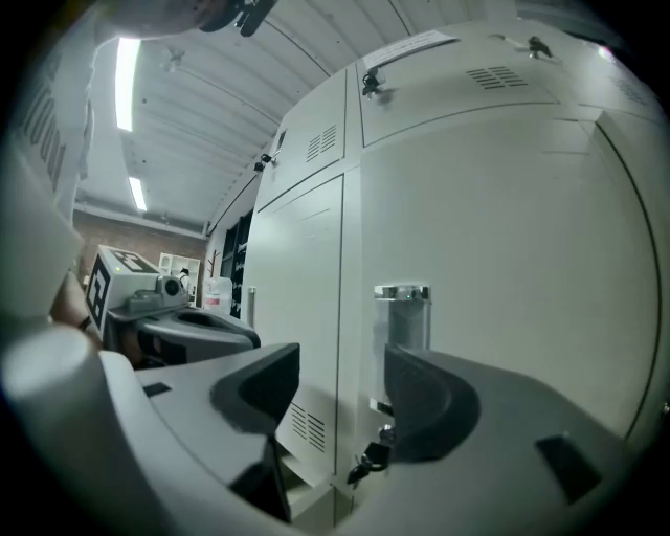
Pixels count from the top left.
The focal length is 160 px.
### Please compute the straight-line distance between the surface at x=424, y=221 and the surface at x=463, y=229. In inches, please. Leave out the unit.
1.3

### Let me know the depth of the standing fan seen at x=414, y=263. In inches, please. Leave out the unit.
no standing fan in this image

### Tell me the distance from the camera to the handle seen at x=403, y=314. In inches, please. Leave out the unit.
4.6

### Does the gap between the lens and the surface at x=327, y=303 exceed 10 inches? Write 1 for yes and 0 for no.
0

